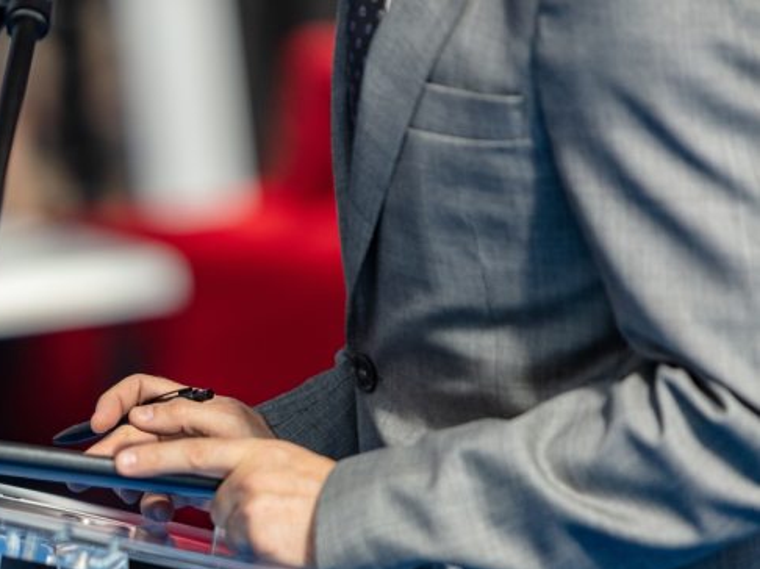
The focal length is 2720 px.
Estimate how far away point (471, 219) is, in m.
1.78
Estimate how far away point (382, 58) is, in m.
1.81
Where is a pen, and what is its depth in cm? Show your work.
Location: (93, 436)
Endpoints: (55, 443), (207, 388)
Span in pixels = √((207 − 55)² + (443 − 388)²) = 162 px
Physical span ≈ 12.0 cm
Depth = focal length × physical span ÷ span in pixels = 2720 × 12.0 ÷ 162 = 201.5 cm
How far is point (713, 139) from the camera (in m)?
1.68
